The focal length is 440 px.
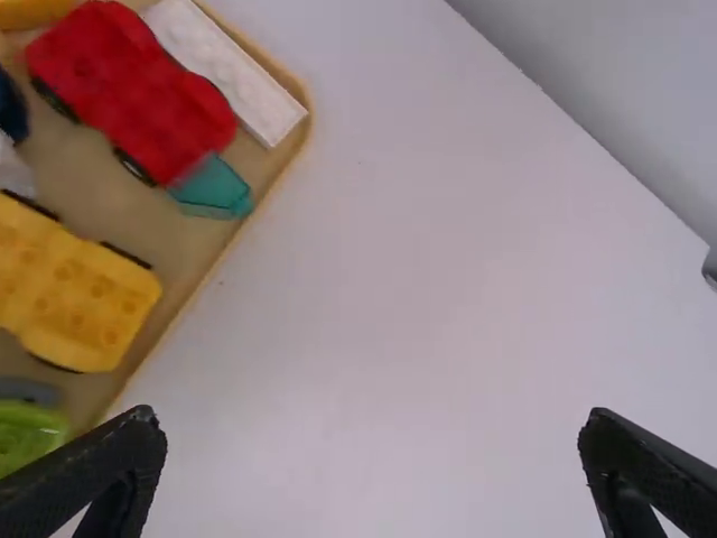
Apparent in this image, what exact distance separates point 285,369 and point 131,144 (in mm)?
146

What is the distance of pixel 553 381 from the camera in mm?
318

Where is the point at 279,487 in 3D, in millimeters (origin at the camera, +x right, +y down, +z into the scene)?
(-51, 124, 252)

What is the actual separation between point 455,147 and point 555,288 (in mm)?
128

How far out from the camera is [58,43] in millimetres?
215

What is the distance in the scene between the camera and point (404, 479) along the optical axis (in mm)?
276

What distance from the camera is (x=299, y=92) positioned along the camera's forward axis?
264 mm

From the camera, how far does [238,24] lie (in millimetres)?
267

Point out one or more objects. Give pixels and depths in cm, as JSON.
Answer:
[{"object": "wooden tray", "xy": [104, 191], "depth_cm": 23.7}]

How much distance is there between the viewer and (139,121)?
0.220 meters

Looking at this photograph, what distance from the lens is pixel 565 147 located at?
1.119 feet

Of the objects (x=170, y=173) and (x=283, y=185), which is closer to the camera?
(x=170, y=173)

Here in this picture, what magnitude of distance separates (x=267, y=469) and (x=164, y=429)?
0.201 feet

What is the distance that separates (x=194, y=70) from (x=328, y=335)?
170 millimetres

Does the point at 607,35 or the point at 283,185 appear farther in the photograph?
the point at 607,35

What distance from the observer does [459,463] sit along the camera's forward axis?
289mm

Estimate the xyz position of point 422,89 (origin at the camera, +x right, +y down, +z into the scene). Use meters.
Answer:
(0.038, -0.129, 0.305)

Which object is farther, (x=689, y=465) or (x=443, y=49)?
(x=443, y=49)
